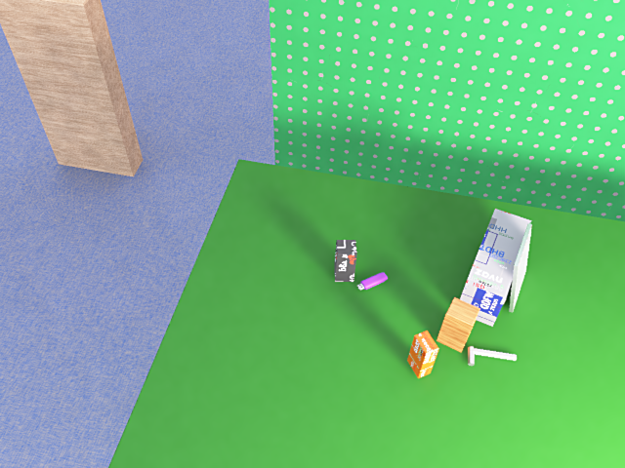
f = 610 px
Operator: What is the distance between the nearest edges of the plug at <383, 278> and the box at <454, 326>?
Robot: 9.5 centimeters
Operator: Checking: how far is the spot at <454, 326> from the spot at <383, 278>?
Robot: 12.6 centimeters
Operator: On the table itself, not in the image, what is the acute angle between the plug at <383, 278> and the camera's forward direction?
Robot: 60°
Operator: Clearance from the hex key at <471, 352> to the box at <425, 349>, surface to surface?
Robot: 4.8 centimeters
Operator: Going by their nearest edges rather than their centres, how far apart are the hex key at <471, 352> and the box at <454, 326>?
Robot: 0.5 centimeters
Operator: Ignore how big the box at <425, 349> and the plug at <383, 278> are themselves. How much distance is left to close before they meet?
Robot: 11.0 centimeters
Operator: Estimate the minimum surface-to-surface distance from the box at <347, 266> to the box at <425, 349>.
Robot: 12.9 centimeters
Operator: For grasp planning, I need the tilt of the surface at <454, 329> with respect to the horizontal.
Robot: 90°
